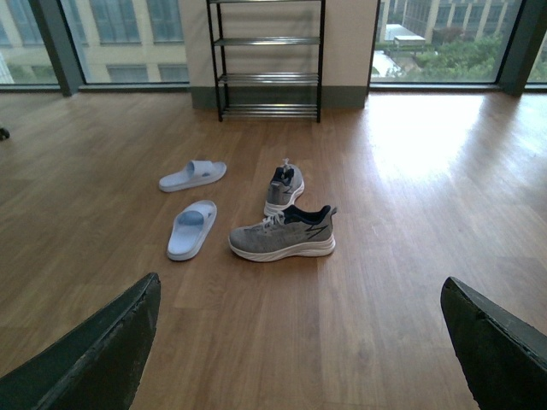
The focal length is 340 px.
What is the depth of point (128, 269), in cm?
80.7
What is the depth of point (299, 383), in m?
0.57
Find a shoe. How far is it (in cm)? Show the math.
Position in the image: (295, 232)
Edge pixels: (229, 238), (331, 228)
Span in the image = √((331 − 229)² + (238 − 228)²) = 102 px
Real span ≈ 25.1 cm
Distance from the camera = focal length × real span ÷ span in the image = 340 × 25.1 ÷ 102 = 83.7 cm
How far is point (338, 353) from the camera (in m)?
0.62
